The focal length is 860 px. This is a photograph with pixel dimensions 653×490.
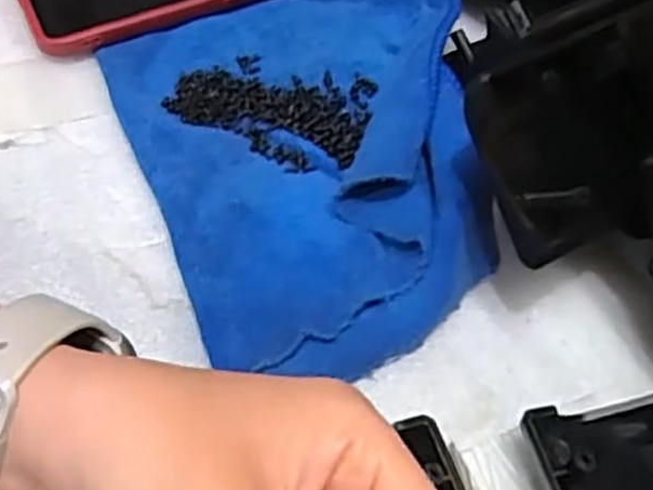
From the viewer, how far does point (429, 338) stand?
1.051ft

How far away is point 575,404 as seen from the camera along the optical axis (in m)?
0.319

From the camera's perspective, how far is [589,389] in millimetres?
321

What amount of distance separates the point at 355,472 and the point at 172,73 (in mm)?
218

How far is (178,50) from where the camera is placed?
38.2 centimetres

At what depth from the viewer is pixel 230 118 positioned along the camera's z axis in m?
0.360

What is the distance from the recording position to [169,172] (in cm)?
33.8

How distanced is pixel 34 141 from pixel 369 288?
152mm

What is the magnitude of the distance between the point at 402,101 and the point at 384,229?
0.051 metres

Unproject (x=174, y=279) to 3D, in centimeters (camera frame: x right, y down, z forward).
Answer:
(-5.7, 1.2, 31.9)

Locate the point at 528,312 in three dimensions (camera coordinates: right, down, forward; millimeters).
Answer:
(73, 23, 337)

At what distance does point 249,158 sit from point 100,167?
62mm

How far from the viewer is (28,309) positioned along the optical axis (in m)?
0.224

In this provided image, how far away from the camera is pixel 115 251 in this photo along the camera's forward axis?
0.322m

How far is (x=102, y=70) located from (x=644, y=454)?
253mm

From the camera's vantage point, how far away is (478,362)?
31.9cm

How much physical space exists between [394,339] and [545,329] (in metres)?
0.059

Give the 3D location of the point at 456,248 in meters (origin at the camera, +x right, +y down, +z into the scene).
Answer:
(0.045, 0.000, 0.320)
